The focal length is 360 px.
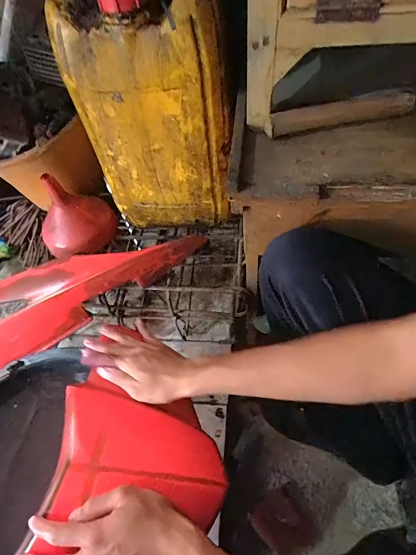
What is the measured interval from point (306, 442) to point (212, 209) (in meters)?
0.49

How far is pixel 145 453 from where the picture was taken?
457 millimetres

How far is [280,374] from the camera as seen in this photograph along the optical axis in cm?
40.5

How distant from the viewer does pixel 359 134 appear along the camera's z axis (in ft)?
1.53

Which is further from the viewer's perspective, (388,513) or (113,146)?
(388,513)

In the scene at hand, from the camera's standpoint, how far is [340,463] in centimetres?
68.7

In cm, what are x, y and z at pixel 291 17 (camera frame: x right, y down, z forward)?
(8.5, -26.6, 37.2)

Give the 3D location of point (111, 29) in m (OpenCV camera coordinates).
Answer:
(-0.114, -0.293, 0.428)

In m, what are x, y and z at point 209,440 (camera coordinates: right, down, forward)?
(0.001, 0.207, 0.461)

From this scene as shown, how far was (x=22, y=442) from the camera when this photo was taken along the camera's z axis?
51.0cm

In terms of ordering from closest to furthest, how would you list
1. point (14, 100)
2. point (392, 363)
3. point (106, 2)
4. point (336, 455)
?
1. point (392, 363)
2. point (106, 2)
3. point (14, 100)
4. point (336, 455)

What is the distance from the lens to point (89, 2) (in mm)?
447

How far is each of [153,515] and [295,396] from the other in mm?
190

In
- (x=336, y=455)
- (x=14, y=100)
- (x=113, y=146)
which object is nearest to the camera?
(x=113, y=146)

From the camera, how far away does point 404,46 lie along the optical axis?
396 mm

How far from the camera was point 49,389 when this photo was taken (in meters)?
0.54

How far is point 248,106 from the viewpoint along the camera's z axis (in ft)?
1.49

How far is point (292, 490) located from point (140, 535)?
1.353ft

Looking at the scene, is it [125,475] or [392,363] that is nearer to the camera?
[392,363]

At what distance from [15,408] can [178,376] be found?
0.26 m

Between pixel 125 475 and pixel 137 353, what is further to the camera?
pixel 137 353

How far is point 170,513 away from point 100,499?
0.08 m

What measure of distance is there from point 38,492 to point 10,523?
42 mm
